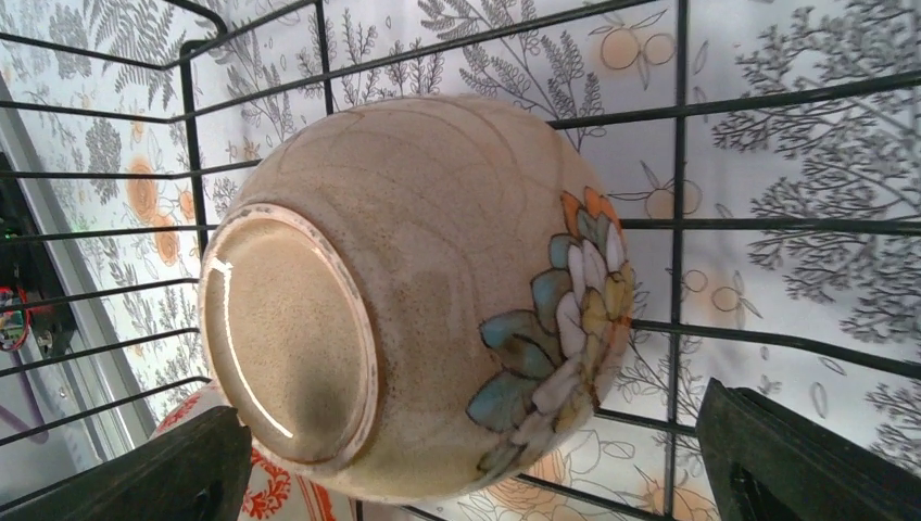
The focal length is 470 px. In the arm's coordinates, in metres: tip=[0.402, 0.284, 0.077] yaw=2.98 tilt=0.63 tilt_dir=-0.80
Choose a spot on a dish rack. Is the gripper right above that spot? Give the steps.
Dish rack: at (896, 368)
Where the gripper would land: (471, 430)
Error right in the picture ≈ 0.078 m
Error up in the picture ≈ 0.007 m
Picture right, in the arm's axes = (cos(yaw), sin(yaw)) = (cos(2.98), sin(2.98)) = (-0.987, 0.161)
Picture up, in the arm's axes = (-sin(yaw), cos(yaw)) = (-0.161, -0.987)
Move = error right × picture right + error up × picture up = 0.078 × (-0.987, 0.161) + 0.007 × (-0.161, -0.987) = (-0.078, 0.006) m
New position = tip + move = (0.402, 0.284) + (-0.078, 0.006) = (0.324, 0.290) m
Distance to move = √((-0.078)² + 0.006²) = 0.078 m
Lined up (within 0.02 m)? 0.078 ≥ 0.02, so no
